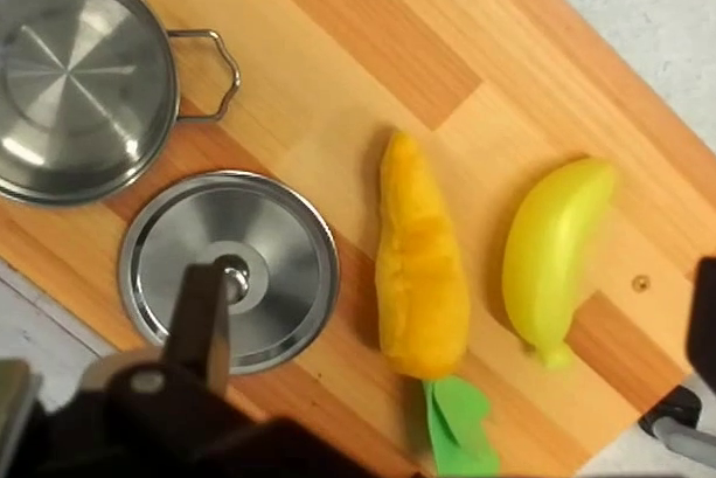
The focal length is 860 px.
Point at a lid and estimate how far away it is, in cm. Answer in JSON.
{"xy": [231, 221], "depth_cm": 37.7}
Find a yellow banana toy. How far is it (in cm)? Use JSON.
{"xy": [564, 206], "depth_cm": 36.1}
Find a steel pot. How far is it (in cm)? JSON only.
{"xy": [44, 42], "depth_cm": 34.9}
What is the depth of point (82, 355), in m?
0.37
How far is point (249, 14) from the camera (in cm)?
35.2
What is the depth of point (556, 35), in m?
0.36
